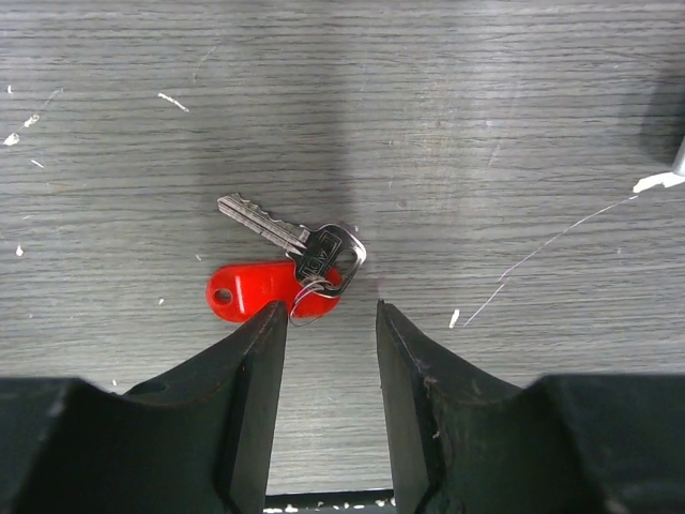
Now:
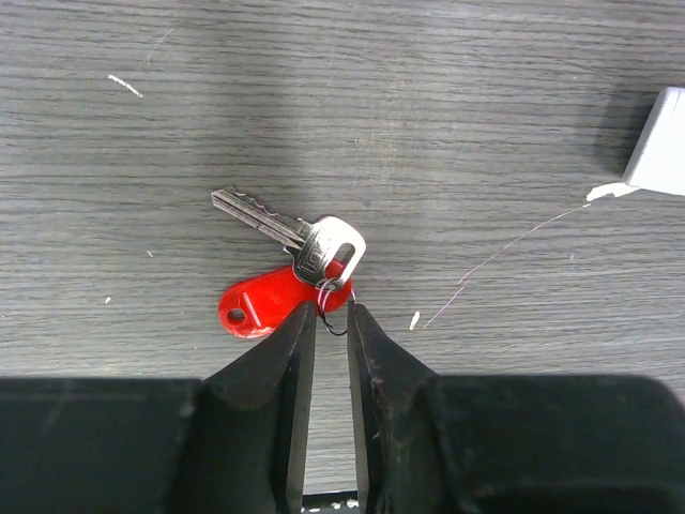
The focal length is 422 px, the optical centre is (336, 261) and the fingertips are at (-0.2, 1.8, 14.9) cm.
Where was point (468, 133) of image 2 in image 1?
[503, 129]
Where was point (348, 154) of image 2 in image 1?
[383, 156]
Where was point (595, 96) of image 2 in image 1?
[639, 84]
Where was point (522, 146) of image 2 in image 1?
[561, 139]
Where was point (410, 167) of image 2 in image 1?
[445, 166]
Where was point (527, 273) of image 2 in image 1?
[570, 269]
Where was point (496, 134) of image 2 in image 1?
[532, 129]
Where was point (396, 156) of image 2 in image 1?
[431, 156]
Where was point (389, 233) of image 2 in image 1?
[425, 232]
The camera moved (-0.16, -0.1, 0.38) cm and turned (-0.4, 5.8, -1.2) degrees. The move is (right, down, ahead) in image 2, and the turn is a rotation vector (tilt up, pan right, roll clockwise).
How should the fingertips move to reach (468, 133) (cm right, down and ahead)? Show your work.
In image 1: (503, 129)
Lens distortion: small, but the parallax is too slight for a reliable depth
Estimated depth ≈ 13.5 cm
Right of the camera = (x - centre x) × depth / focal length = (468 - 336) × 13.5 / 422 = 4.2 cm
Down from the camera = (y - centre y) × depth / focal length = (133 - 261) × 13.5 / 422 = -4.1 cm
Offset = (right, down, depth) - fingertips = (4.2, -4.1, 13.5) - (-0.2, 1.8, 14.9) = (4.4, -5.9, -1.4) cm
Between the fingers? no
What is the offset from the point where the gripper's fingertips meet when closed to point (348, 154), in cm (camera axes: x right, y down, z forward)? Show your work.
In image 1: (383, 156)
Lens distortion: small
With the camera's turn undone = (383, 156) rotated by (0.4, -5.8, 1.2) degrees = (342, 154)
Disparity in x = 342 - 348 = -6 px, too small to triangulate
Estimated depth ≈ 13.3 cm
Right of the camera = (x - centre x) × depth / focal length = (348 - 336) × 13.3 / 422 = 0.4 cm
Down from the camera = (y - centre y) × depth / focal length = (154 - 261) × 13.3 / 422 = -3.4 cm
Offset = (right, down, depth) - fingertips = (0.4, -3.4, 13.3) - (-0.2, 1.8, 14.9) = (0.6, -5.2, -1.6) cm
Between the fingers? no
